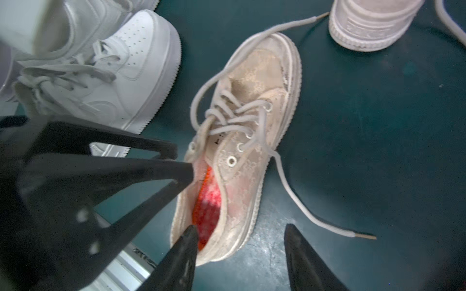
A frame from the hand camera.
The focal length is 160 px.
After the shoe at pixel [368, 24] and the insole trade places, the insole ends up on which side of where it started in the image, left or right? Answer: right
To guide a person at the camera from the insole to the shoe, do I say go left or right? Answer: right
